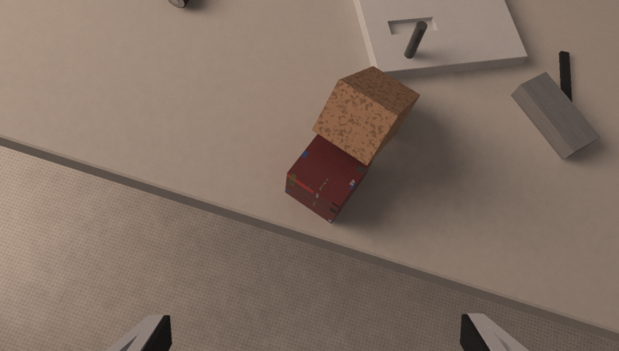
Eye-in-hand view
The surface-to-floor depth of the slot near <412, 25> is 0.6 centimetres.
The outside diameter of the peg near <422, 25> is 1.0 centimetres.
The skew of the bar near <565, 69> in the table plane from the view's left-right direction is 81°.
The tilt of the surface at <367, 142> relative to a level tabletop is 48°.
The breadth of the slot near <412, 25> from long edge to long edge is 1.6 centimetres.
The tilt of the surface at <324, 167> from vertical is 90°.
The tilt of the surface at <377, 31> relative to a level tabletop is 0°.
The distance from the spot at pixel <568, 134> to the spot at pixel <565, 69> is 8.5 centimetres.
